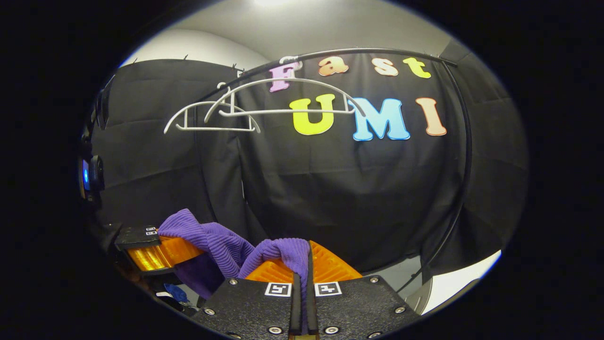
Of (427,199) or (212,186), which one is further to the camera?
(212,186)

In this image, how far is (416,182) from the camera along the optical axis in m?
0.699

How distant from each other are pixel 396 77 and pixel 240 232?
1786mm

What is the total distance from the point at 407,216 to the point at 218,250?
3.324 ft

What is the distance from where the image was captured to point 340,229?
86.7 cm

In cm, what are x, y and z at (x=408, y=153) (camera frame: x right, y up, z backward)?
(60.0, 13.2, -70.6)

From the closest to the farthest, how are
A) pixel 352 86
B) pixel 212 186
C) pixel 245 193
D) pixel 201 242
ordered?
pixel 201 242
pixel 352 86
pixel 212 186
pixel 245 193

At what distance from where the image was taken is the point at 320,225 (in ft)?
2.979

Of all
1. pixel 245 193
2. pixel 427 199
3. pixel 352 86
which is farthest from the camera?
pixel 245 193

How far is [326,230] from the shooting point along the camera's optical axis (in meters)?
0.896

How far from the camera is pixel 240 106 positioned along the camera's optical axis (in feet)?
3.741

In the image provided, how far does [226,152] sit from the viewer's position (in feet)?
3.573

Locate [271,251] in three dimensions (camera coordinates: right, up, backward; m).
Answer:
(-0.026, -0.074, -0.108)

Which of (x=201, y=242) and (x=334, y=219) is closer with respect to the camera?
(x=201, y=242)

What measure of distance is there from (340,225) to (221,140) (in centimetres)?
112.4

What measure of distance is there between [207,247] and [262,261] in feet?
0.252

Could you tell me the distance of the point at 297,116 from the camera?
0.969m

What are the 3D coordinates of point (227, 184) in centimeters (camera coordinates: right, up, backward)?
(-58.5, -9.4, -106.8)

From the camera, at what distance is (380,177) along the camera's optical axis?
771 mm

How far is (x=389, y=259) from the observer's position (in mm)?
924

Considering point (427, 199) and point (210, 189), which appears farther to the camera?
point (210, 189)

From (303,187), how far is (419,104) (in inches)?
38.95

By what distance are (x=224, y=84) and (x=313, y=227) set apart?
97.4 centimetres
